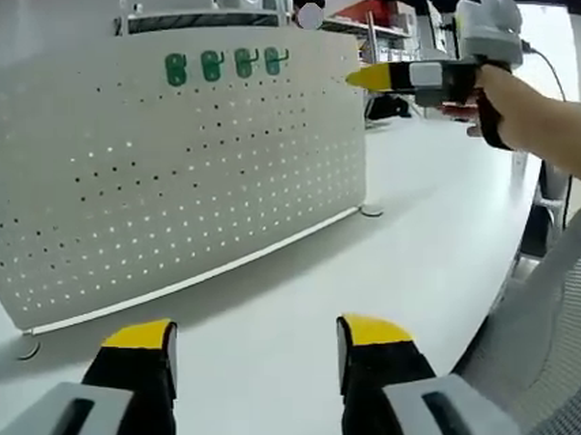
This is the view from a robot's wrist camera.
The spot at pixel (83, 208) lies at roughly 295mm from the camera.
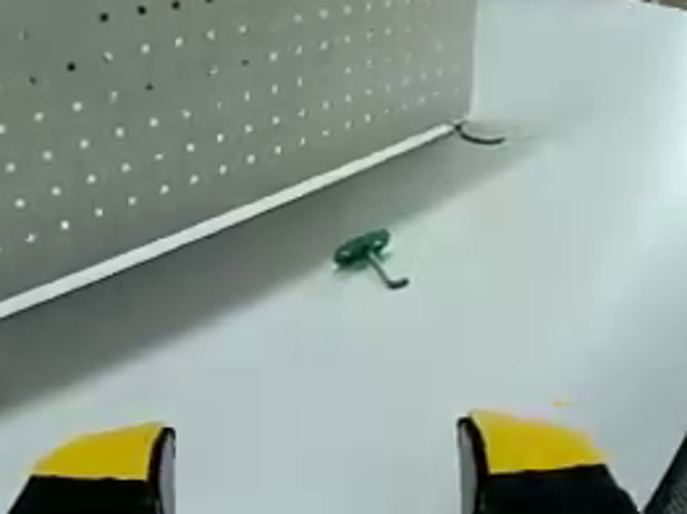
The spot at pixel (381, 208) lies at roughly 461mm from the camera.
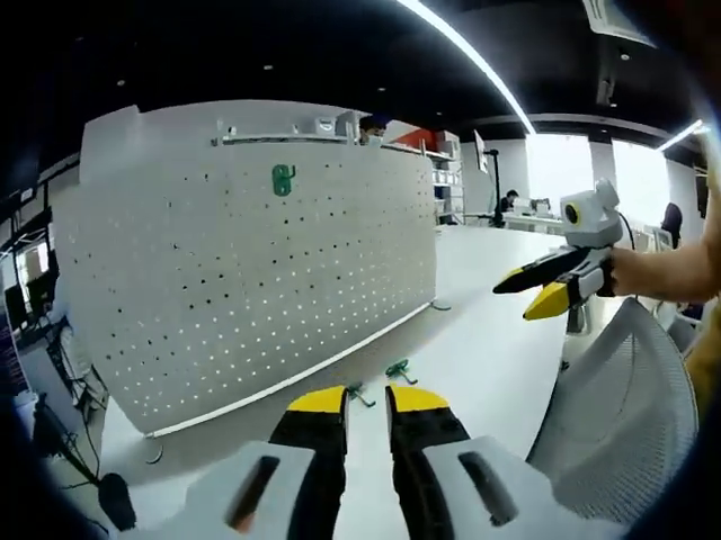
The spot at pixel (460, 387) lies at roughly 314mm from the camera.
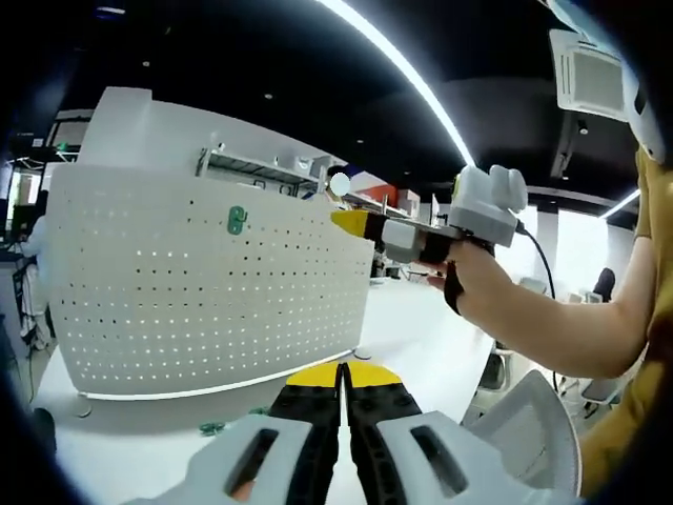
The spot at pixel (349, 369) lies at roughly 95mm from the camera.
